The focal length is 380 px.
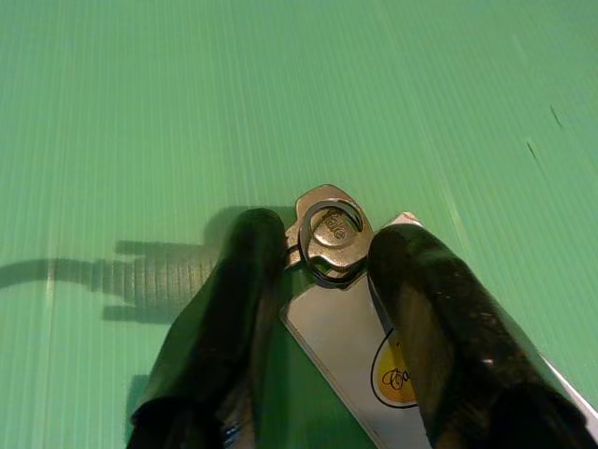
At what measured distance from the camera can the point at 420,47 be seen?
141mm

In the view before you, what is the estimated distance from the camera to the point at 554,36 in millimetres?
151

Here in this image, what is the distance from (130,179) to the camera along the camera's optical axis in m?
0.112

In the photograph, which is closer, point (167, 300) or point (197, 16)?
point (167, 300)

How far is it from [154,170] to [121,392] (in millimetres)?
61

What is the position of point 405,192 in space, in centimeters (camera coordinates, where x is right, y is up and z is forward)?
(3.4, 0.9, 11.9)

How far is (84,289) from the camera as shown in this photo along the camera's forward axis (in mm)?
100

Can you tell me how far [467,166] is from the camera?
0.127 m

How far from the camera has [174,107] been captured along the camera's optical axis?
123 mm

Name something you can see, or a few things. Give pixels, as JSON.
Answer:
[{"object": "round ring", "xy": [326, 229]}]

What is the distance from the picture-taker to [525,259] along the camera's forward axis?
11.7cm

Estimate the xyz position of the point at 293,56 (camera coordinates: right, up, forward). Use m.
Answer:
(-0.002, 0.059, 0.134)

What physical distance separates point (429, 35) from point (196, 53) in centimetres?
8.7

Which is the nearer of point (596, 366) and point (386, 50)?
point (596, 366)

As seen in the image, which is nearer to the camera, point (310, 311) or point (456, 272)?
point (456, 272)

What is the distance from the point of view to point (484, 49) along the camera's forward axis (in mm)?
144

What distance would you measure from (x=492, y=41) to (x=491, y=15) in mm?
14
